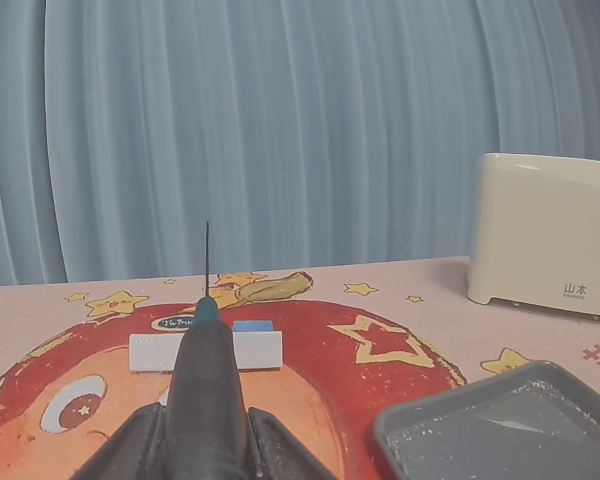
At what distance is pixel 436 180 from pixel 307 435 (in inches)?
40.83

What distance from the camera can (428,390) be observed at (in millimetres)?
182

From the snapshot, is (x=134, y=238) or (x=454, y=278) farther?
(x=134, y=238)

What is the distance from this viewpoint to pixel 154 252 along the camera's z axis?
34.38 inches

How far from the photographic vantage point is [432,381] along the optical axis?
0.628 ft

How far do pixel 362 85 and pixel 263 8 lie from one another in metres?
0.389

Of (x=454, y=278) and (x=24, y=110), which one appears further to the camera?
(x=24, y=110)

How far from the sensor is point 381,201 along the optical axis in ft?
3.233

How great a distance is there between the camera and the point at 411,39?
0.894m

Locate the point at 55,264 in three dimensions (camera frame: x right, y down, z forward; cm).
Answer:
(-83.3, 7.7, 76.0)

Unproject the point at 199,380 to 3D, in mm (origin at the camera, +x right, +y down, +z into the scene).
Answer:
(-26, 40, 72)

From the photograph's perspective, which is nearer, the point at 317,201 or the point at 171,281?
the point at 171,281

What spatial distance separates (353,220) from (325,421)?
0.847 metres

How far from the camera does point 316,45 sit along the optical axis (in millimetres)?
838

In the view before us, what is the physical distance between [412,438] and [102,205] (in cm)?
97.3

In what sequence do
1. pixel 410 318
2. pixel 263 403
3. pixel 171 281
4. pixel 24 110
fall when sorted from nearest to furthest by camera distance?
1. pixel 263 403
2. pixel 410 318
3. pixel 171 281
4. pixel 24 110

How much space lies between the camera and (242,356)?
0.644 feet

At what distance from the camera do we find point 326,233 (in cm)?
95.8

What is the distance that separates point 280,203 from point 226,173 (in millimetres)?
191

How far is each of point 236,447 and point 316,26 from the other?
3.468 ft

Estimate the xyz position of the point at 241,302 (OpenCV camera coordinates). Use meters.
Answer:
(-0.065, 0.072, 0.322)

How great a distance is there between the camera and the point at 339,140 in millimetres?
917

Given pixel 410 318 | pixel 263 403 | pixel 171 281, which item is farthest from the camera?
pixel 171 281
